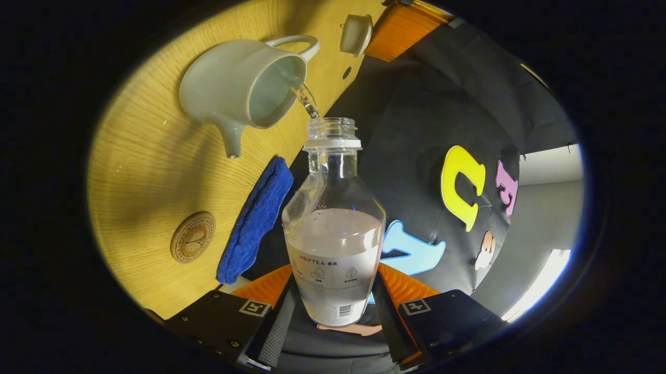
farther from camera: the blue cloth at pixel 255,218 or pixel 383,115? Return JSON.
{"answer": "pixel 383,115"}

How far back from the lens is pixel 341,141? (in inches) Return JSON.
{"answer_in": 3.2}

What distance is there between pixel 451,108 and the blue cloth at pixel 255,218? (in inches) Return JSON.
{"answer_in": 32.3}

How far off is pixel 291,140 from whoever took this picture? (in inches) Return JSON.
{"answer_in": 15.7}

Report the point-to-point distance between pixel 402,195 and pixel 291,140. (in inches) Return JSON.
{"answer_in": 13.9}

